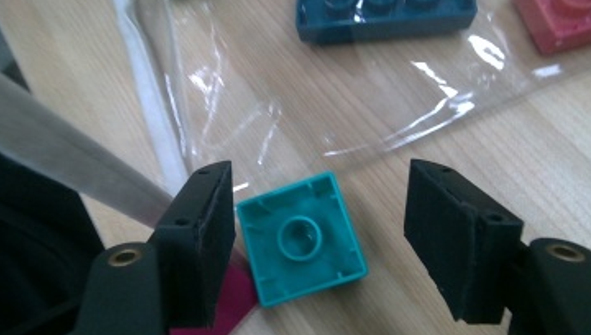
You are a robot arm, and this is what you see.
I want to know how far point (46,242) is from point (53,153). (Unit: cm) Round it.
about 18 centimeters

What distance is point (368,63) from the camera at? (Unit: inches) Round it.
about 6 inches

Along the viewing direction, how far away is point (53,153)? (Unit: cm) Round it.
about 7 centimeters

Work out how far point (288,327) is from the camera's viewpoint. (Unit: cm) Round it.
about 12 centimeters

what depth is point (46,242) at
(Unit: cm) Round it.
about 20 centimeters

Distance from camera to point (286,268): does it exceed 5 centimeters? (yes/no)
yes

